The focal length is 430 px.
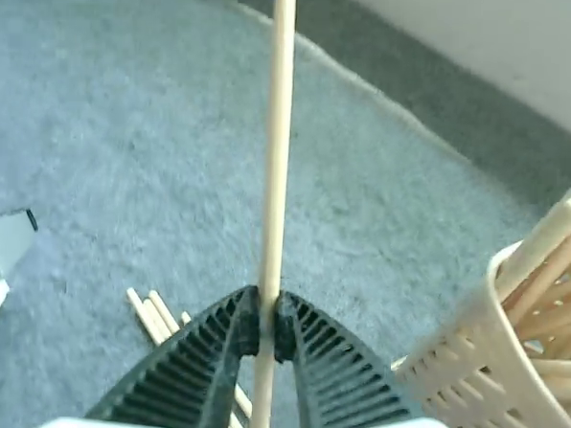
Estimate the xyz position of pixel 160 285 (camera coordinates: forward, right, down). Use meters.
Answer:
(0.295, -0.085, 0.049)

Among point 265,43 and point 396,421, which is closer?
point 396,421

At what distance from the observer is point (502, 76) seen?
41.4cm

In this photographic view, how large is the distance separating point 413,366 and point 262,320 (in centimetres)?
12.2

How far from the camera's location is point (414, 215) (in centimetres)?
33.9

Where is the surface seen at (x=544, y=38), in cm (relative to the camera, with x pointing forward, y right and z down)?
(36.7, 22.2, -15.0)

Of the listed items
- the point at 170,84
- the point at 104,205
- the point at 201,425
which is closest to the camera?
the point at 201,425

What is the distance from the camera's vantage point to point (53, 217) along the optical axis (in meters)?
0.316

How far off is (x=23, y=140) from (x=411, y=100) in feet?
1.102

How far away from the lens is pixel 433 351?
18.9 centimetres

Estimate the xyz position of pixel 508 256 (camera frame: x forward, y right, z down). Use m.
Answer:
(0.138, 0.072, 0.014)

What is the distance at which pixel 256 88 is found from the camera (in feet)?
1.311

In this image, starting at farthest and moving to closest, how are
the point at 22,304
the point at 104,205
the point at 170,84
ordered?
1. the point at 170,84
2. the point at 104,205
3. the point at 22,304

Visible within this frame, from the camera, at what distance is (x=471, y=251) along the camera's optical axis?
32.6 centimetres

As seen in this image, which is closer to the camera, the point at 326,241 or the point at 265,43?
the point at 326,241

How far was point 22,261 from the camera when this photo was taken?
0.976ft

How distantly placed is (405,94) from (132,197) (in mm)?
263

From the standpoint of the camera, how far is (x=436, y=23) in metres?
0.430

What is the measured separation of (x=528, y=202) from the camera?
1.156 ft

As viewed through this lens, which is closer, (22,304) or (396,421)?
(396,421)

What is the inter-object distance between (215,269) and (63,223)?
4.53 inches

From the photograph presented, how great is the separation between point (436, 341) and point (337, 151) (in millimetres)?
215

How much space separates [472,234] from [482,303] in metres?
0.209
